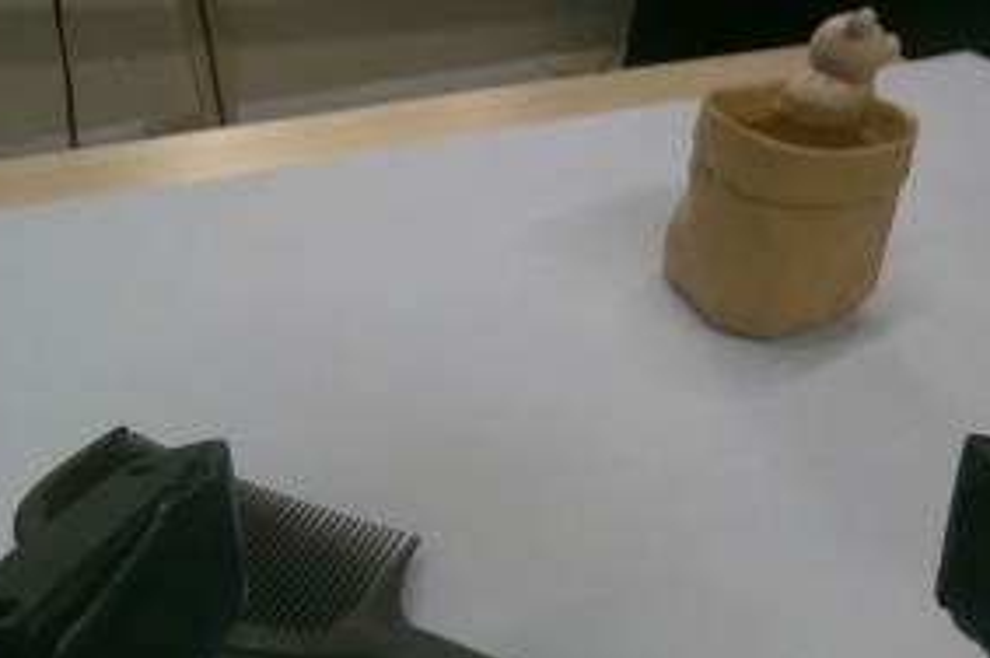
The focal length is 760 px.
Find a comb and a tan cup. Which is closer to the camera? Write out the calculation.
Comb: pixel (327, 631), depth ≈ 18.0 cm
Tan cup: pixel (778, 229), depth ≈ 26.2 cm
Depths: 18.0 < 26.2
Answer: comb
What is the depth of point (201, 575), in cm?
8.0
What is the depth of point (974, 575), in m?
0.086
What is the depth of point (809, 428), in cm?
26.4
